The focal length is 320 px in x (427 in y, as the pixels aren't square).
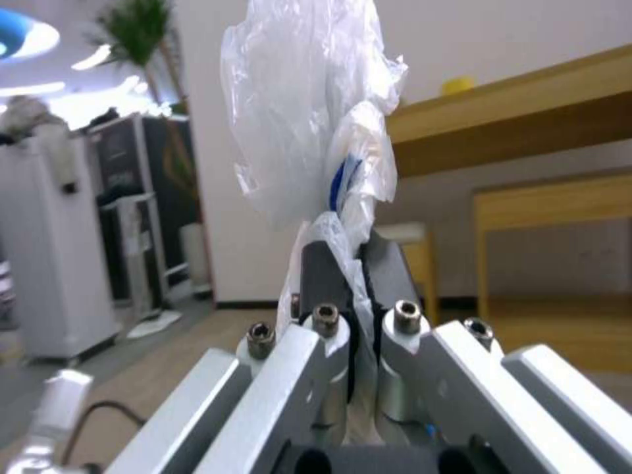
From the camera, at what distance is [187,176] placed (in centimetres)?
274.2

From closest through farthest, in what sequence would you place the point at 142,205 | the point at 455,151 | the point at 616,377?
1. the point at 616,377
2. the point at 455,151
3. the point at 142,205

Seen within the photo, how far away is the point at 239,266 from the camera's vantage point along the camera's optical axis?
7.398 feet

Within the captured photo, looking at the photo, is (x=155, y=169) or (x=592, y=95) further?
(x=155, y=169)

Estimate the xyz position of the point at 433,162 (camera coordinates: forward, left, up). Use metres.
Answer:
(1.453, -0.530, 0.257)

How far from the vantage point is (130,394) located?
149.8 cm

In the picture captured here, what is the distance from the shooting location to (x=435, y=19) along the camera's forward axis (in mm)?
1505

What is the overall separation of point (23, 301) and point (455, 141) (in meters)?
2.603

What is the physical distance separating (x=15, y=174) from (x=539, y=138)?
2.772m

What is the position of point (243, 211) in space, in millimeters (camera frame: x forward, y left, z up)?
(2156, 488, 132)

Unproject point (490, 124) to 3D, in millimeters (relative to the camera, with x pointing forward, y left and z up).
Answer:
(1218, -665, 326)

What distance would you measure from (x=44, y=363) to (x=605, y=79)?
3064 mm

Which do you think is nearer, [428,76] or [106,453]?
[106,453]

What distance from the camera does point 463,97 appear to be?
116.6 cm

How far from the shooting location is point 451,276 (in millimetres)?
1602

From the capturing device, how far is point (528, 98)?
3.682 ft

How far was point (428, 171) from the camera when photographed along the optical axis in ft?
5.076

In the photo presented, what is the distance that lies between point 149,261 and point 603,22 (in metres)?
2.844

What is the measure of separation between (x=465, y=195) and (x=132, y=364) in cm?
190.2

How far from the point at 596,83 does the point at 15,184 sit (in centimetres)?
284.3

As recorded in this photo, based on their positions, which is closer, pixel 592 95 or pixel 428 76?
pixel 592 95

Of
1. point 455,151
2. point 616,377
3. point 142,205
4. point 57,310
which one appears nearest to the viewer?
point 616,377

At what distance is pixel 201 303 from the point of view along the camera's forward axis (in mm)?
2653
